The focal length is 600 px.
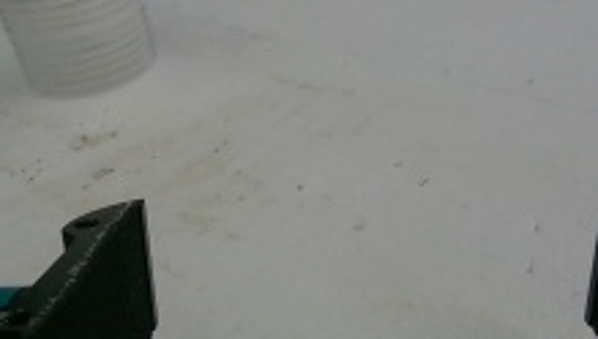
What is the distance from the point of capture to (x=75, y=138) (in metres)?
0.27

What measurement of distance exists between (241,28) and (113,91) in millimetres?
89

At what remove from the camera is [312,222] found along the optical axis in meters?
0.20

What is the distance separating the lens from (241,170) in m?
0.23

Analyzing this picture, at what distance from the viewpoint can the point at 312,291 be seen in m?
0.17

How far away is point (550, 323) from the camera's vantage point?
0.15 m

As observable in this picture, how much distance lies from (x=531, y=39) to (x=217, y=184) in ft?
0.58

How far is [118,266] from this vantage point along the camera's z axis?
0.09 metres

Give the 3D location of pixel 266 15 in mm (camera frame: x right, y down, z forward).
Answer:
(-20, -94, 369)

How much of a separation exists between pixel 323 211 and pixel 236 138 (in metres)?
0.07

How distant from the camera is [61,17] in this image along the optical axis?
28.2 centimetres

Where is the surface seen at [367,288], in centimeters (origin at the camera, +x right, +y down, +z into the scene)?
(2.0, 3.5, 17.1)

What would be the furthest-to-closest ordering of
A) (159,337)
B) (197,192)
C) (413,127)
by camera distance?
1. (413,127)
2. (197,192)
3. (159,337)

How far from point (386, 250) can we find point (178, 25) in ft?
0.79

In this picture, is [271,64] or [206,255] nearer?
[206,255]

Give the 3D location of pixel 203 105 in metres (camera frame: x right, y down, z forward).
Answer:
(-0.044, -0.029, 0.279)

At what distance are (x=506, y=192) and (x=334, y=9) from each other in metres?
0.20

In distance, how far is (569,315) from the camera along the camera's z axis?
0.15m

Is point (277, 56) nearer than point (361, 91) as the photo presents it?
No

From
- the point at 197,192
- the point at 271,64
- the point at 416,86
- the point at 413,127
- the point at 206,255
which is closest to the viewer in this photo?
the point at 206,255

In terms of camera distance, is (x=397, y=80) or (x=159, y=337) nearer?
(x=159, y=337)

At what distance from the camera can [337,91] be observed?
0.28 metres

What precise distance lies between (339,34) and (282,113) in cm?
8.9
